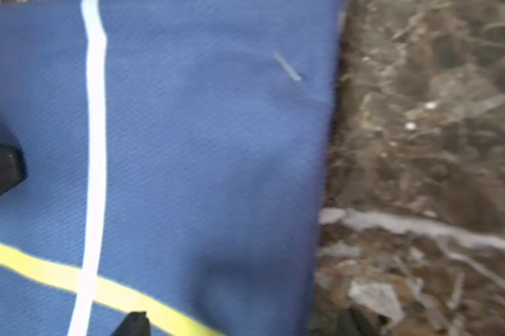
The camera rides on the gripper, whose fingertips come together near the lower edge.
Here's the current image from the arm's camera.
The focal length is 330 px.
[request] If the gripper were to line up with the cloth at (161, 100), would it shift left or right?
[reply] left
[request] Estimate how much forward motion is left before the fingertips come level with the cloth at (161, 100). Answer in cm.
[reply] ~5.0 cm
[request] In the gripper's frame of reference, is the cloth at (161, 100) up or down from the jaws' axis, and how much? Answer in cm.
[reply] 4.7 cm up
